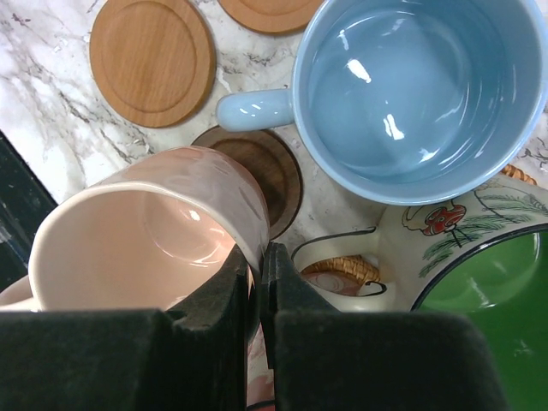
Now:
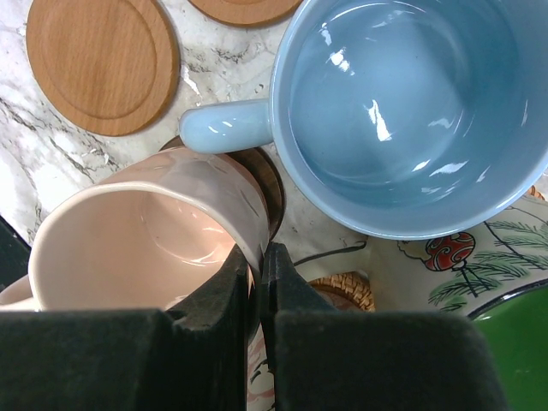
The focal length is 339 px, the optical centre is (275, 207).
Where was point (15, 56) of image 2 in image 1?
[79, 59]
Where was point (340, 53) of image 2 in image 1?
[356, 60]
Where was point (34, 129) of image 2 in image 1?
[88, 122]
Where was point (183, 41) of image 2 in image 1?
[220, 47]
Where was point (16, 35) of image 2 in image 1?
[81, 42]
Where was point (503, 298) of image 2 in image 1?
[481, 247]
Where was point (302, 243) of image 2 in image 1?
[317, 229]
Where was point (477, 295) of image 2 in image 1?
[461, 246]
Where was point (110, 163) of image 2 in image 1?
[149, 152]
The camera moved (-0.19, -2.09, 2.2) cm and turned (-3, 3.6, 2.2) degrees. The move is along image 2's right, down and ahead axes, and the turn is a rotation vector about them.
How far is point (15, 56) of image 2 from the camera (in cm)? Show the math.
Same point in image 1: (79, 59)
Lens distortion: small
Without the rotation = (79, 59) rotated by (3, -3.6, -2.2) degrees = (38, 39)
Parallax in x = 38 - 15 = 23 px
Pixels from centre = 38 - 275 = -237 px
Depth = (focal length * move right - pixels from centre * move ahead) / parallax = (339 * (-0.19) - (-237) * 2.2) / 23 = (-64.41 - (-521.4)) / 23 = 456.99 / 23 = 19.9 cm
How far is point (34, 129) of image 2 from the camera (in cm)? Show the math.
Same point in image 1: (88, 122)
Lens distortion: small
Without the rotation = (88, 122) rotated by (3, -3.6, -2.2) degrees = (52, 107)
Parallax in y = 107 - 129 = -22 px
Pixels from centre = 107 - 207 = -100 px
Depth = (focal length * move down - pixels from centre * move ahead) / parallax = (339 * (-2.09) - (-100) * 2.2) / (-22) = (-708.51 - (-220)) / (-22) = -488.51 / (-22) = 22.2 cm
